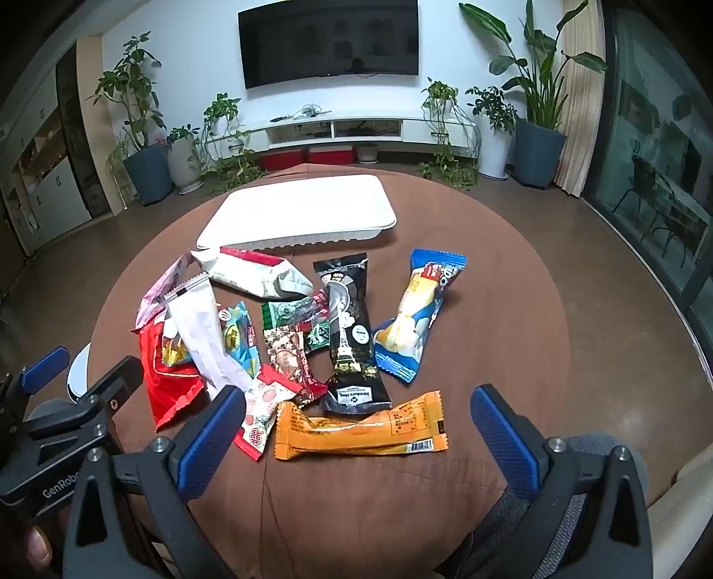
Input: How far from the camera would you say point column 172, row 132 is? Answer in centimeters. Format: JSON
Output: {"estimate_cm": 138.2}
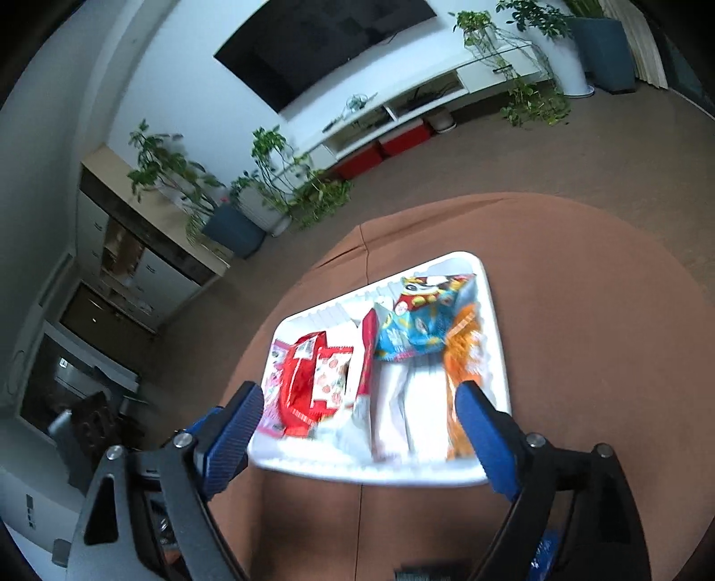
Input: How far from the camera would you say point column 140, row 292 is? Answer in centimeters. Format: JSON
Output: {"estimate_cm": 286.5}
